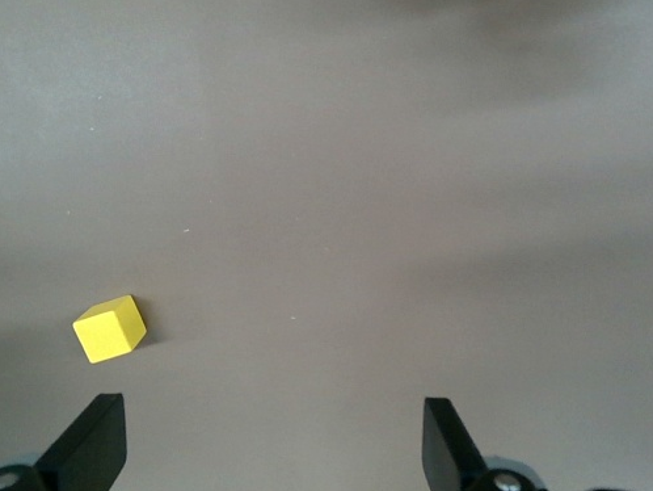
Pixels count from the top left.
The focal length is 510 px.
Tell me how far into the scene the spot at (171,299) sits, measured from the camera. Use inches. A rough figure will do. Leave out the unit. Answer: 22
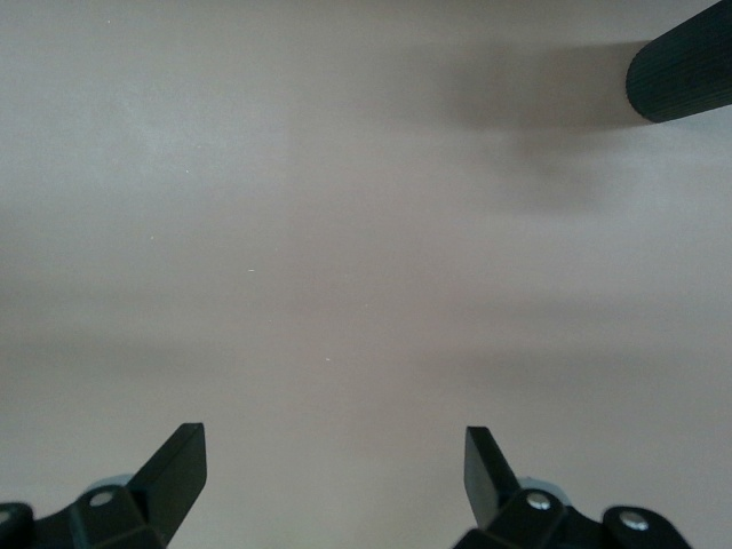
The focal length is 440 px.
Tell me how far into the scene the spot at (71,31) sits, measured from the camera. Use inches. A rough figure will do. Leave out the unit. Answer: 20
